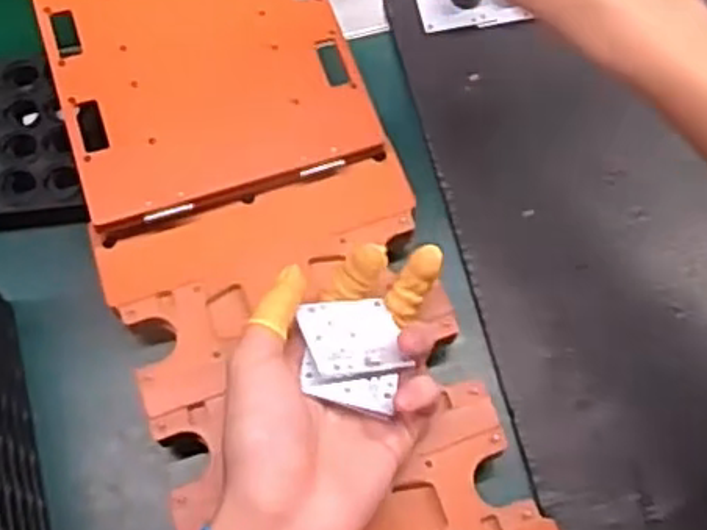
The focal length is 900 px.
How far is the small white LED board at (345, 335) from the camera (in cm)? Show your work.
Edges: (300, 331), (400, 331)
Physical size: about 4.7 cm
Size in the image = 400 - 300 = 100 px
Distance = focal length * physical size / size in the image = 900 * 4.7 / 100 = 42.3 cm
